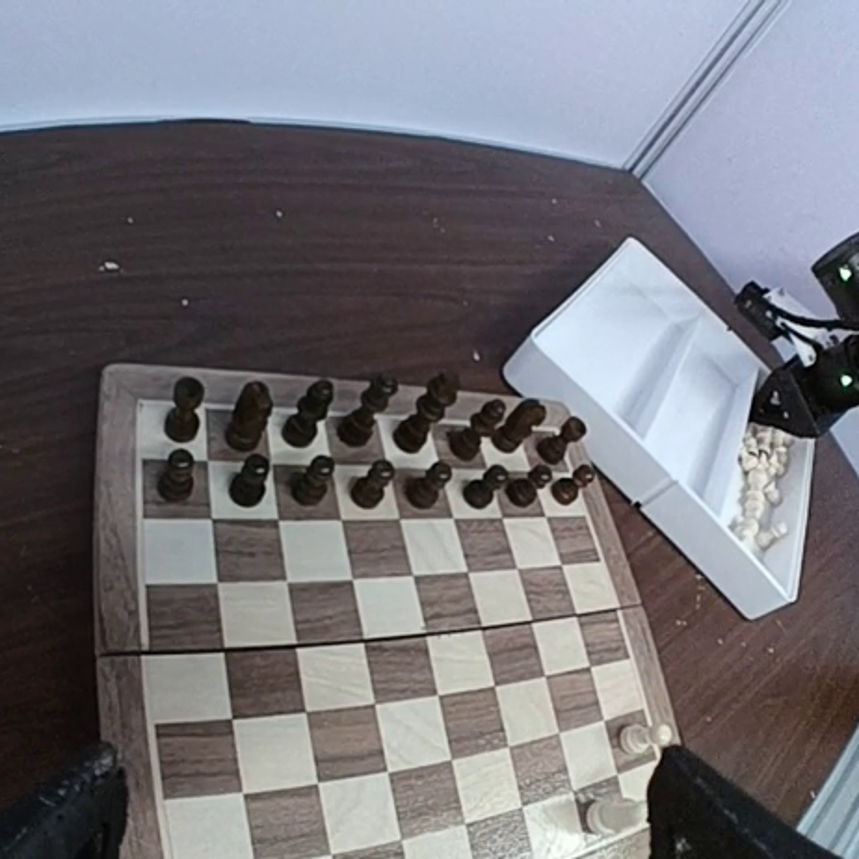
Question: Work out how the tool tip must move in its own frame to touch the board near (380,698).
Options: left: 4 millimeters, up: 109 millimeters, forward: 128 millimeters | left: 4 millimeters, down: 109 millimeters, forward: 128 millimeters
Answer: left: 4 millimeters, down: 109 millimeters, forward: 128 millimeters

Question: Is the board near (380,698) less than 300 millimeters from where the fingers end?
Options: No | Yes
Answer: Yes

